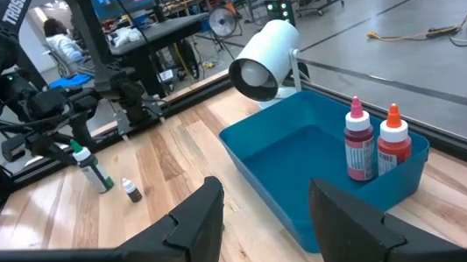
Drag the red cap near (392, 119) horizontally toward the nearest side edge of the frame. Which of its sides is at the front, right or left?
Answer:
right
On a round trip from its current spot to the bottle near (357, 134) and back, does the gripper's outbound leg head left in the camera view?
Answer:
no
